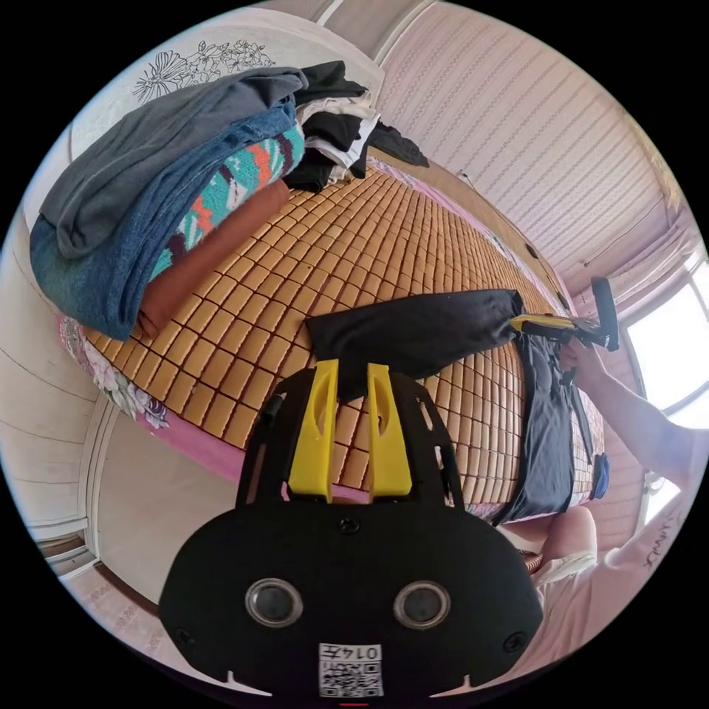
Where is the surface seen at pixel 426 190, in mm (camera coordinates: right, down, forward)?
(254, -632, 582)

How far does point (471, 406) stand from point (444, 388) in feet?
0.19

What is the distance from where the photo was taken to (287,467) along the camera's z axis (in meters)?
0.07

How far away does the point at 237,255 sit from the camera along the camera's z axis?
0.22 metres

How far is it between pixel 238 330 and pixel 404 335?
19.7cm

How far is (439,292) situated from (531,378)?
0.886 feet

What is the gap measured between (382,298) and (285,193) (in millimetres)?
216

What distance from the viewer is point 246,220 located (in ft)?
0.66

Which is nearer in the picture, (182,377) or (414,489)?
(414,489)

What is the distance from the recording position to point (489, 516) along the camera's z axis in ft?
0.82

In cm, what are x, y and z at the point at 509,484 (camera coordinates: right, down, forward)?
(25.5, 20.4, 25.7)

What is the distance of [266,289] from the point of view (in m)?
0.22

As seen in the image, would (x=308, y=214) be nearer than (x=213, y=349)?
No

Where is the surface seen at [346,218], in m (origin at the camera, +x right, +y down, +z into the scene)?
(-0.019, -0.263, 0.326)

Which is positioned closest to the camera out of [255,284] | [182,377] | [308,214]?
[182,377]

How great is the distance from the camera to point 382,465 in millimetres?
67

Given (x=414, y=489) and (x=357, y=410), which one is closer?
(x=414, y=489)

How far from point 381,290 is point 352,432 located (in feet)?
0.65

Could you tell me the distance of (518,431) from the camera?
30.0cm

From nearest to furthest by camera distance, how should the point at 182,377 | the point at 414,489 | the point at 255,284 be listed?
the point at 414,489
the point at 182,377
the point at 255,284

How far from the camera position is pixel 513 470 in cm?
26.9

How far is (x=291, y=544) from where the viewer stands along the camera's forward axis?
0.131 ft

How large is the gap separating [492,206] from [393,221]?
145.5cm
